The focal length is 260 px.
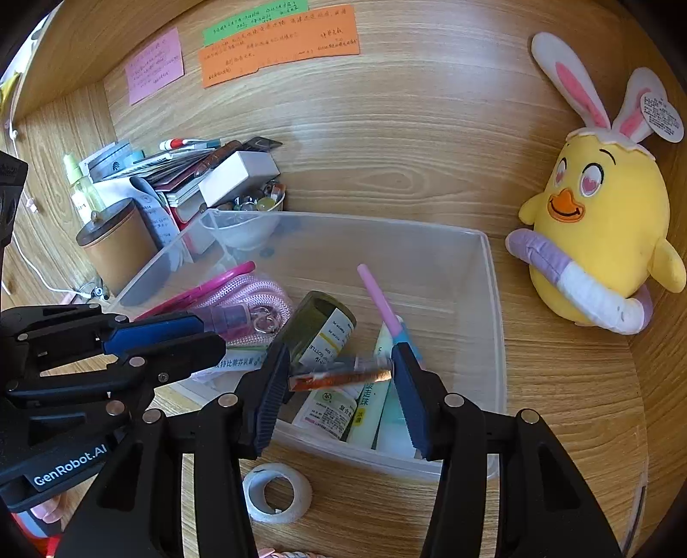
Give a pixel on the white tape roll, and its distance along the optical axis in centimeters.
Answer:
(277, 493), 12.4 centimeters

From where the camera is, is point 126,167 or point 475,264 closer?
point 475,264

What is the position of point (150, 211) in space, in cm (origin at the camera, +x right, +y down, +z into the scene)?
(-23.7, -9.2, 26.3)

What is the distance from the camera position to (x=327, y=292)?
24.8 cm

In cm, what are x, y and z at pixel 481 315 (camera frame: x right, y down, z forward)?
(8.4, 1.8, 14.0)

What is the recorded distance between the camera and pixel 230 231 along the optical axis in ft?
0.854

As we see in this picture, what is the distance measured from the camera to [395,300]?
0.231 meters

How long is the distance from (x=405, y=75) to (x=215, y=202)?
252 millimetres

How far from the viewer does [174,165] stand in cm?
23.6

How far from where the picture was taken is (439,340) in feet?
0.644

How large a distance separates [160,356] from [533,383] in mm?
237

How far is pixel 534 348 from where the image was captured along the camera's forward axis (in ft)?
0.572

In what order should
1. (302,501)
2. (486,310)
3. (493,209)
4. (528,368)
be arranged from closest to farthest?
(302,501)
(486,310)
(528,368)
(493,209)

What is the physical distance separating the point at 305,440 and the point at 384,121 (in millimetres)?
287

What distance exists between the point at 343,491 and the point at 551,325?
8.74 inches

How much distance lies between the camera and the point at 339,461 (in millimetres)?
139

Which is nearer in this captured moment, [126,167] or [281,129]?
[281,129]

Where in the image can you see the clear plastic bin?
(489, 274)

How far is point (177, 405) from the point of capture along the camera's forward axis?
6.73 inches
